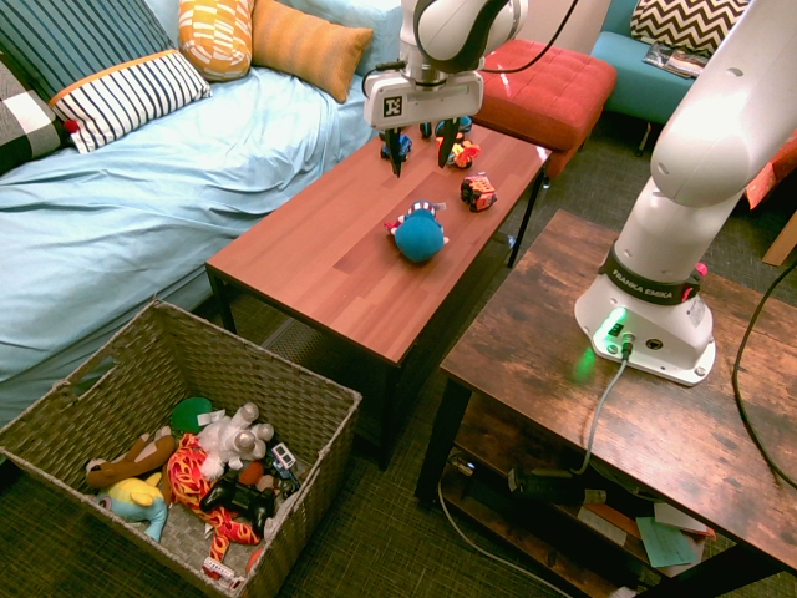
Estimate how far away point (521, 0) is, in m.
0.627
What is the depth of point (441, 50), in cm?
58.5
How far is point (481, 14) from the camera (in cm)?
54.8
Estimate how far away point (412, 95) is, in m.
0.759
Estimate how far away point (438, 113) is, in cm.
79.5
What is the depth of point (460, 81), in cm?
76.5
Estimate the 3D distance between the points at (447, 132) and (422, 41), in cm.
25.0
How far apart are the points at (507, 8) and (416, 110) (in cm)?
21.0
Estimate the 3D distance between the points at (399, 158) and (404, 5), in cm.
23.0
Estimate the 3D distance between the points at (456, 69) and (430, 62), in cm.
3.4
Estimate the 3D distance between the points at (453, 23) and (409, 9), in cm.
14.2
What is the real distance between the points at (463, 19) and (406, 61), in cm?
17.6
